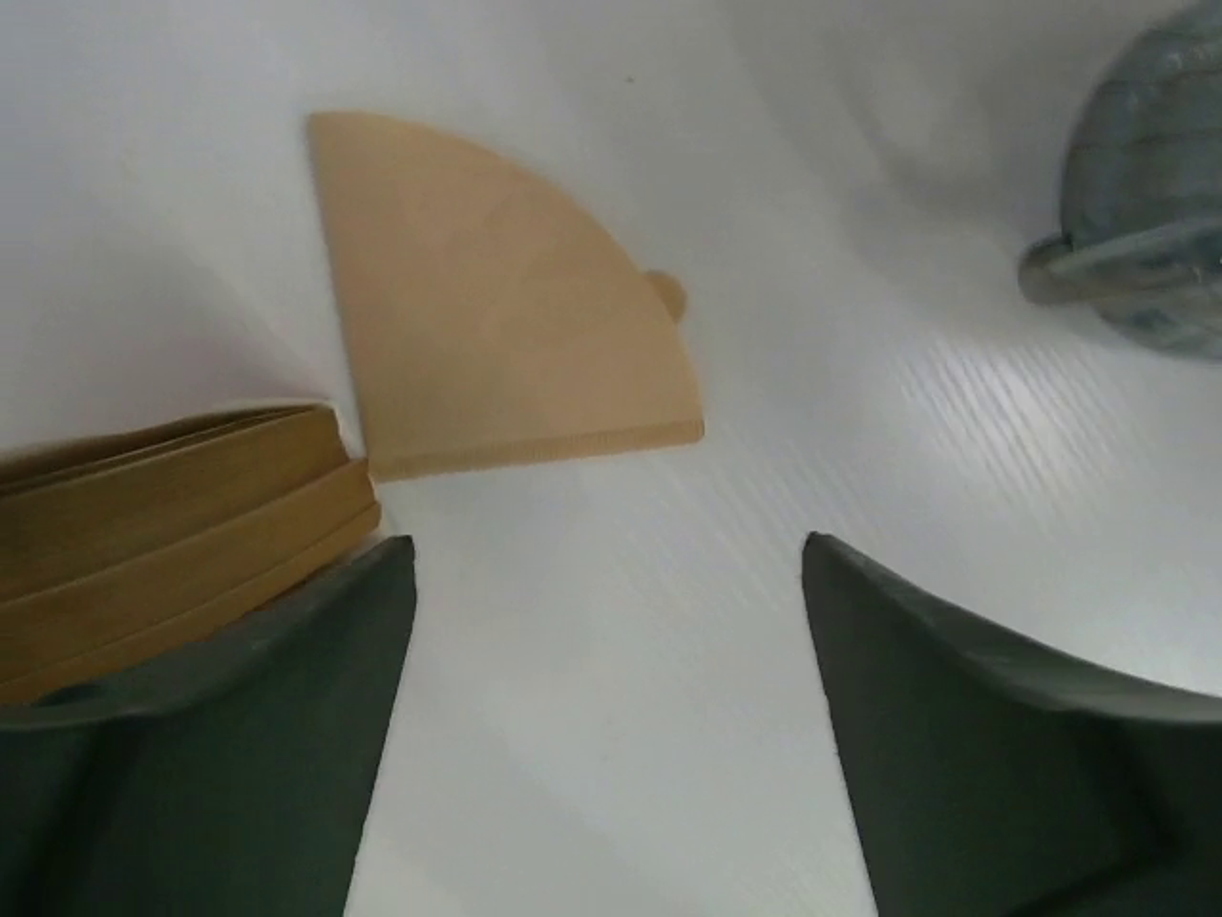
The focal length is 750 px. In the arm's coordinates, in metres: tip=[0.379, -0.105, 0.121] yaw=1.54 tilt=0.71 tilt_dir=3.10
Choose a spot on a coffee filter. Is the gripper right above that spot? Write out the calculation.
Coffee filter: pixel (506, 344)
Going straight down, the gripper lands at: (610, 463)
Offset right in the image ~ -0.033 m
Offset up in the image ~ 0.040 m
Image right, in the arm's axes = (cos(yaw), sin(yaw)) = (cos(1.54), sin(1.54)) = (0.031, 1.000)
Image up, in the arm's axes = (-sin(yaw), cos(yaw)) = (-1.000, 0.031)
Move = offset right * image right + offset up * image up = -0.033 * (0.031, 1.000) + 0.040 * (-1.000, 0.031) = (-0.041, -0.032) m
Target = tip + move = (0.379, -0.105) + (-0.041, -0.032) = (0.338, -0.137) m
Length of the move = sqrt((-0.041)**2 + (-0.032)**2) = 0.052 m
Lined up (within 0.02 m)? 0.052 >= 0.02, so no
